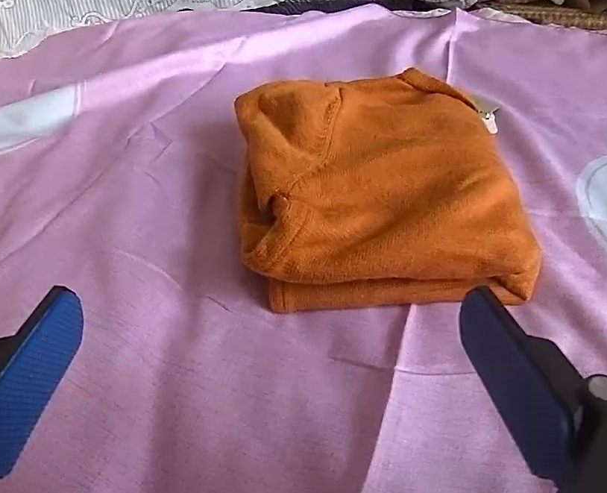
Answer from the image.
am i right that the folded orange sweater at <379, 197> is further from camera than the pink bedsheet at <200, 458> yes
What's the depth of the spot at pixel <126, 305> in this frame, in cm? 21.1cm
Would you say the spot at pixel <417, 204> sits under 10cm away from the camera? no
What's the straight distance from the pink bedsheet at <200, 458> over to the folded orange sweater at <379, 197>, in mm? 145mm
